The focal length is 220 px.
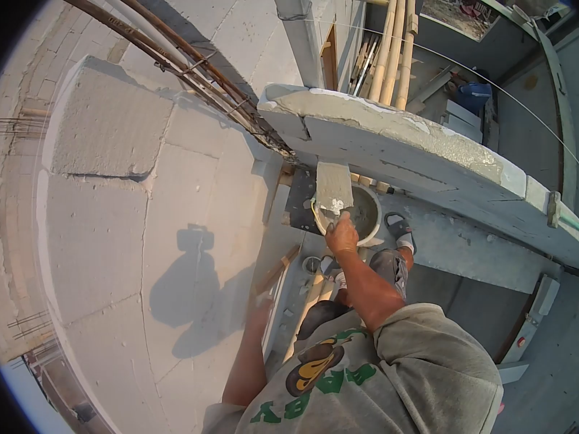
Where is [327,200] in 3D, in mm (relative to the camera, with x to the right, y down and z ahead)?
(98, -44, 570)

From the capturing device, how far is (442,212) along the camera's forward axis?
39.66 inches

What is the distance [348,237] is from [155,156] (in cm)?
46.7

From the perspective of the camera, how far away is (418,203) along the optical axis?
1040 millimetres

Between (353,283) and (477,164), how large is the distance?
39.2 cm

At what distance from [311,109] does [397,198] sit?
83.8cm

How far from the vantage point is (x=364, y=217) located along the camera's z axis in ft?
3.30

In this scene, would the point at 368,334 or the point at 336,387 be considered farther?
the point at 368,334

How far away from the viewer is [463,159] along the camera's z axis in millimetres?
360

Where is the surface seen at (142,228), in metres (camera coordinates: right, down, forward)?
(-0.263, 0.019, 0.335)

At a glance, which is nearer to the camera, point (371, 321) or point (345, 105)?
point (371, 321)

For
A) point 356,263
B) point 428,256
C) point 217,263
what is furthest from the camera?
point 428,256

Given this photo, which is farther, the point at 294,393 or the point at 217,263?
the point at 217,263

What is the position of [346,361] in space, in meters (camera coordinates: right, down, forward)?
(0.070, 0.189, 0.239)

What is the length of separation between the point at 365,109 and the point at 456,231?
1010 mm

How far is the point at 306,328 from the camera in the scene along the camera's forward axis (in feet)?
2.34

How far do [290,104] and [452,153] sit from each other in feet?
1.20

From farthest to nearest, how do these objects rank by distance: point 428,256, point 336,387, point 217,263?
point 428,256 > point 217,263 > point 336,387

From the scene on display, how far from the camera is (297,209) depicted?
118.5 centimetres

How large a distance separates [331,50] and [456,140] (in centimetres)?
146.3

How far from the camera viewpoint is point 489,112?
2.40 m

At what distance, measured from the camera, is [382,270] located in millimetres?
621

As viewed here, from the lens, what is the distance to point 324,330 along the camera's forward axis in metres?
0.53
